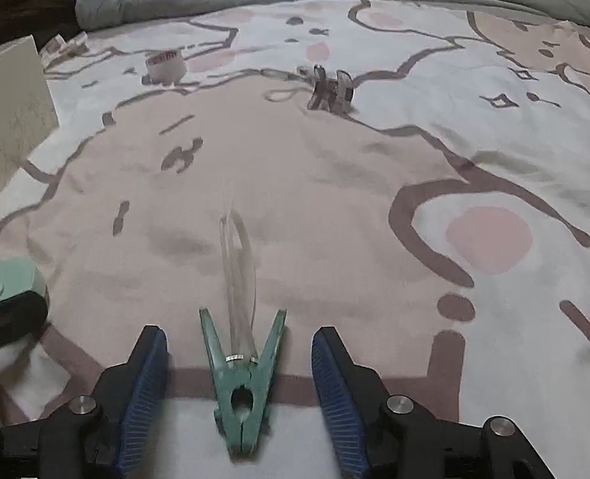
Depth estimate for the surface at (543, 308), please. 4.8 inches
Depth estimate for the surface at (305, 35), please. 15.9 inches
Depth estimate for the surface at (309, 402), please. 4.3 inches
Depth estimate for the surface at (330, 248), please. 6.1 inches
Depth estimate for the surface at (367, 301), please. 5.3 inches
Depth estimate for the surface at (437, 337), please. 4.7 inches
